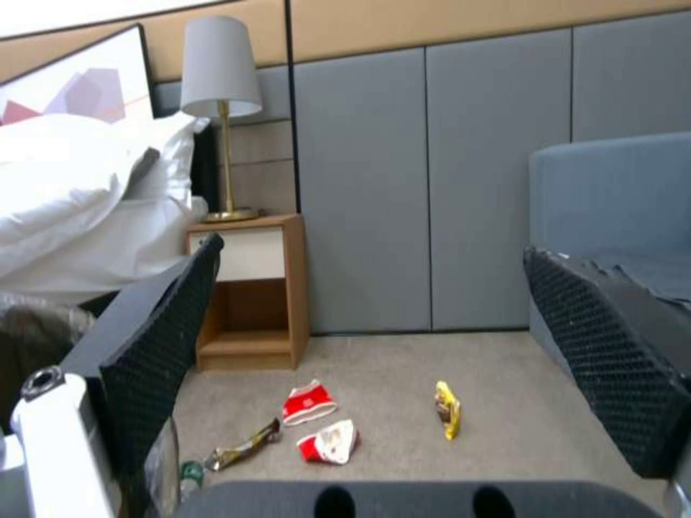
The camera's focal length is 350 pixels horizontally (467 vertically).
What's the range from the camera to the spot at (94, 147) in metres? 1.00m
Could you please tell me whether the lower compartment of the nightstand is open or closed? The lower compartment is open at the front.
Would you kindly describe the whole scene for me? This looks like a bedroom with grey wall panels, a bed with white bedding on the left and a blue-grey upholstered seat on the right. A wooden nightstand with a lamp on it stands beside the bed. Several crumpled red-and-white, yellow and gold items lie on the carpet, with dark gripper fingers at both sides of the view.
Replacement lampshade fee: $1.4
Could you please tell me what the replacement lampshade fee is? The replacement lampshade fee is $1.4.
Which of the spot at (368, 416) and the brass-footed lamp at (221, 107) is at the greater distance from the camera? the brass-footed lamp at (221, 107)
How far is the spot at (377, 198) from me, looking through this camera in metres? 1.49m
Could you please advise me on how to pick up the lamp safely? Grip it gently by its slim metal stem and keep it upright, taking care not to press on the shade.
Would you say the spot at (360, 138) lies more than 2.8m from where the camera is? Return a boolean. false
